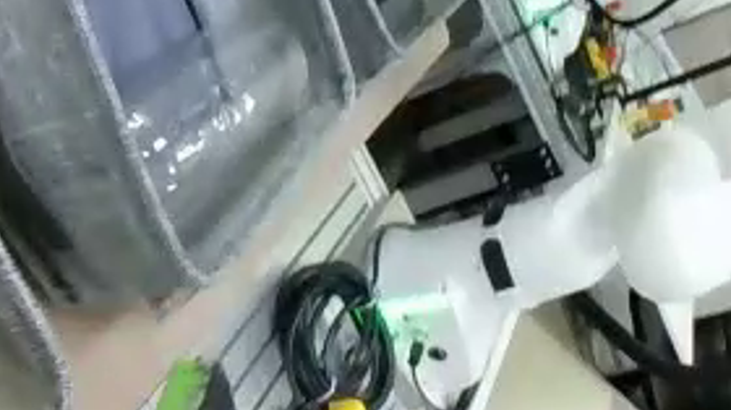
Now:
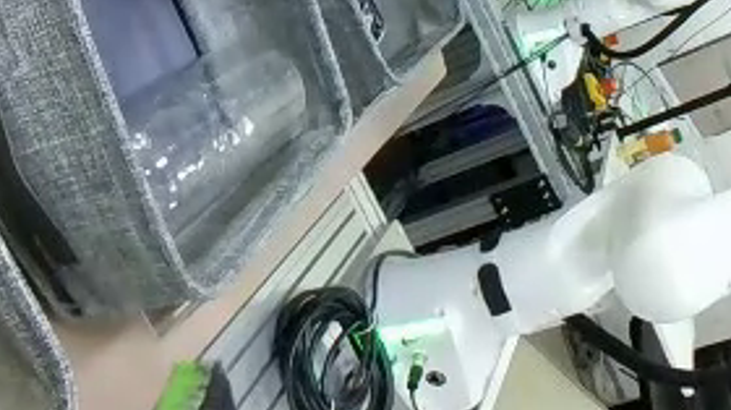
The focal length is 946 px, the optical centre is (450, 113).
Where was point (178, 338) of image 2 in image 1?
[177, 322]
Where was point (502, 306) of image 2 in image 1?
[505, 282]
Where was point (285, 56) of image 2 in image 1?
[288, 28]
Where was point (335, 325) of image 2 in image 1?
[336, 300]
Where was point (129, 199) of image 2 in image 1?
[126, 185]
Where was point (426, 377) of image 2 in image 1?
[427, 352]
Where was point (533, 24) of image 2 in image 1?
out of view
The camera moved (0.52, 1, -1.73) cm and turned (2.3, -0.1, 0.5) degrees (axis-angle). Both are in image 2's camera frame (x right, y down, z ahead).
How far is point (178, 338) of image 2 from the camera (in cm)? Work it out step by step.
In image 1: (177, 322)
Lens distortion: too large to triangulate
Estimated depth ≈ 57.4 cm
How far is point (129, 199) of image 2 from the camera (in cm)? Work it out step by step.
In image 1: (126, 185)
Lens distortion: too large to triangulate
Estimated depth ≈ 43.0 cm
